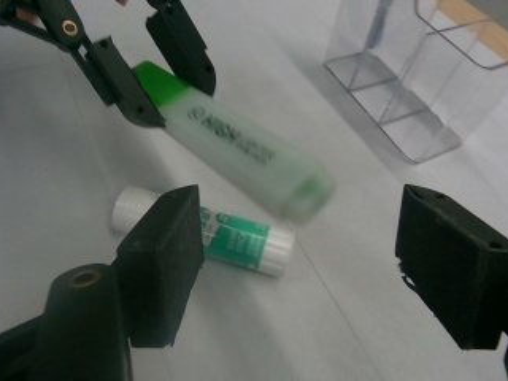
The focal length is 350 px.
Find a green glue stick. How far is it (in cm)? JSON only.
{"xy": [284, 178], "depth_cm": 11.9}
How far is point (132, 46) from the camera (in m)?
0.289
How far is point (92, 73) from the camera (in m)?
0.137
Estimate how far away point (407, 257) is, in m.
0.093
